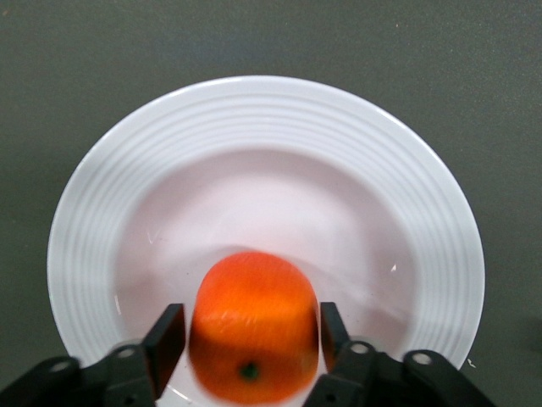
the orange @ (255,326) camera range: 13.2cm.
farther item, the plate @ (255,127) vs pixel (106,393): The plate @ (255,127).
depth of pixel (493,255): 19.2cm.
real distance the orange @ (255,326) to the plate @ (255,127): 8.8cm.
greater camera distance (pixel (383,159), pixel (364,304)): Pixel (364,304).
